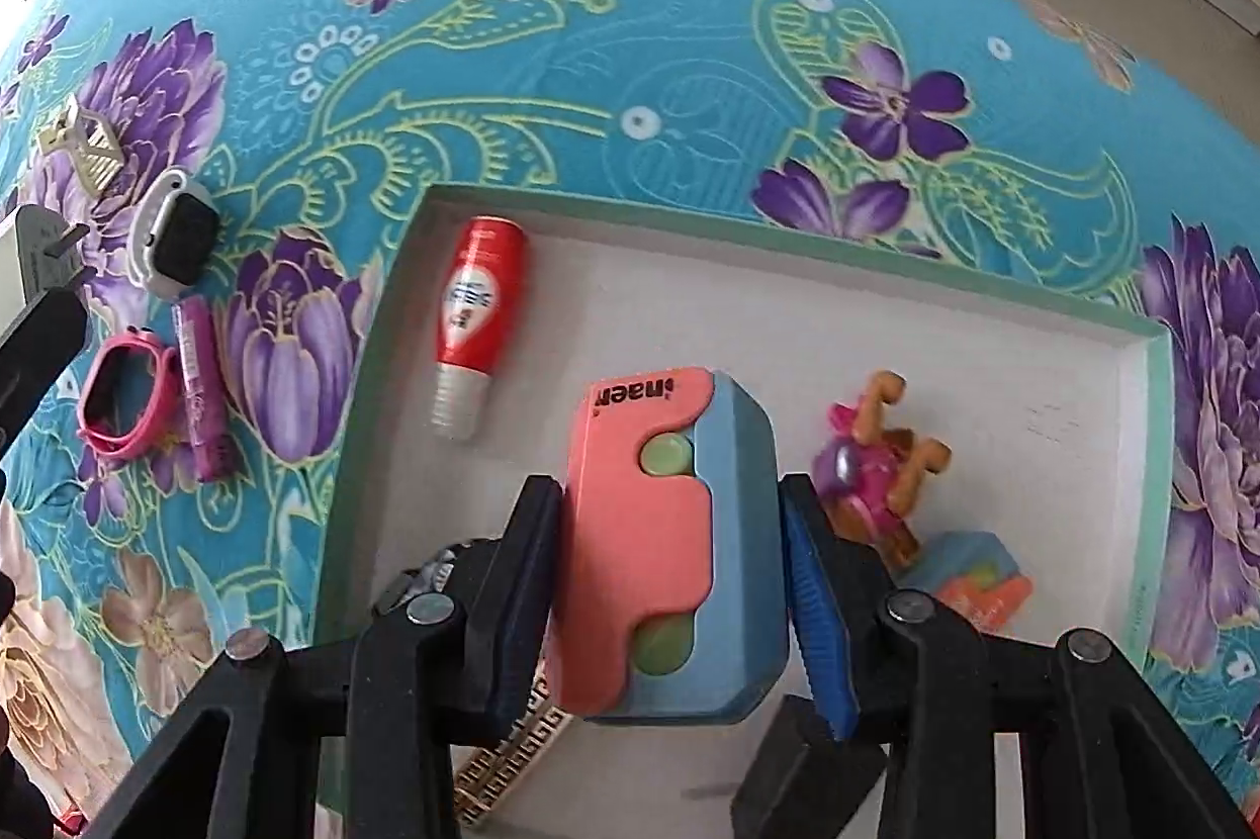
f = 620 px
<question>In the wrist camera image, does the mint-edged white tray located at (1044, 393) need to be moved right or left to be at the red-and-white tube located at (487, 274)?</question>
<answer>Left</answer>
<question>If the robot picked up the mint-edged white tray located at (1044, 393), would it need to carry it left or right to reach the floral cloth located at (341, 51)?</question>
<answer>Left</answer>
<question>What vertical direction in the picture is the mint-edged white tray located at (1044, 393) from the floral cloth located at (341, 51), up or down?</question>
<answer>Down</answer>
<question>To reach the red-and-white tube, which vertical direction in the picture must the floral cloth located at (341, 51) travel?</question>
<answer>Down</answer>
